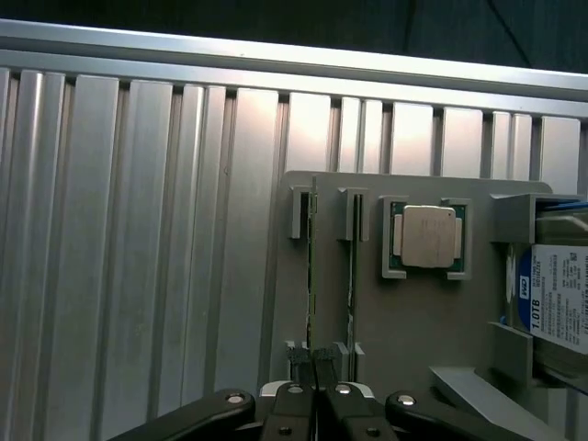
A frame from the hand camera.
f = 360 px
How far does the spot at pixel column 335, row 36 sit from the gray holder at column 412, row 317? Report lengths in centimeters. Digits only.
112.2
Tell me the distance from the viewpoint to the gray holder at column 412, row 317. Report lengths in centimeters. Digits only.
26.4
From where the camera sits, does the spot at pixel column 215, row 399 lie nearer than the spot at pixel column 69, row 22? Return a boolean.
true
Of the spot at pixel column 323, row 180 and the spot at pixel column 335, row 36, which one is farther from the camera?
spot at pixel column 335, row 36
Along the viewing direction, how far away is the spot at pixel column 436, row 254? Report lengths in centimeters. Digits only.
25.3
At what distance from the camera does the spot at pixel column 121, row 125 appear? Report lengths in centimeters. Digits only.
26.9
